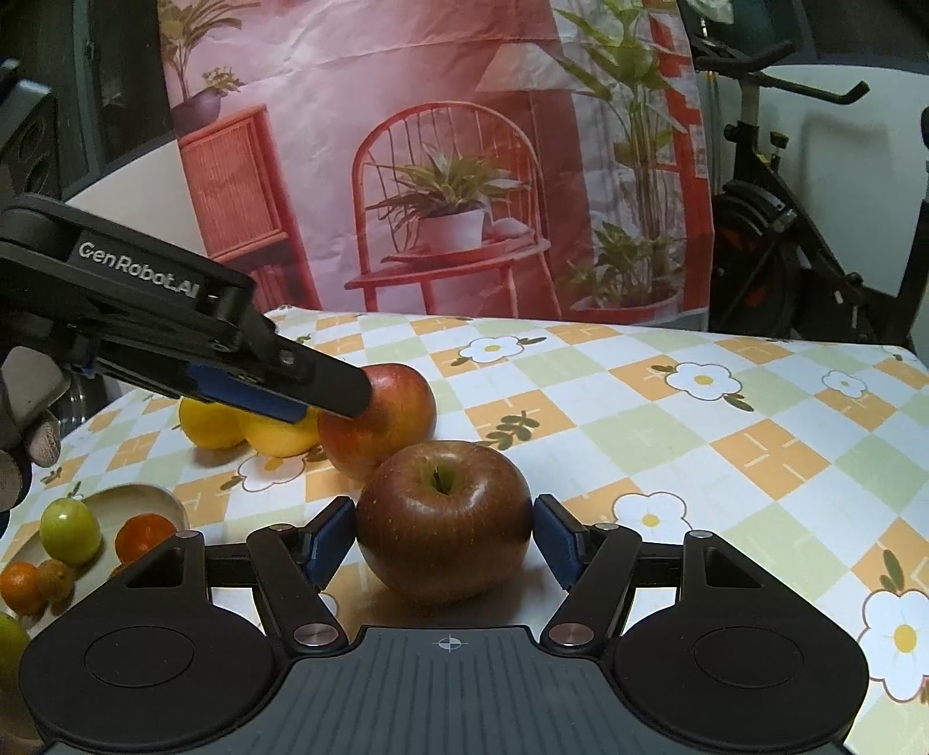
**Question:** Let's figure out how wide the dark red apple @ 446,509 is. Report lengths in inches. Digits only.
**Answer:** 2.2

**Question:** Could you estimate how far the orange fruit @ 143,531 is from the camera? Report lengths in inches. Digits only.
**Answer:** 7.0

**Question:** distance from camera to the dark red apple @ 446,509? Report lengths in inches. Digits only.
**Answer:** 4.9

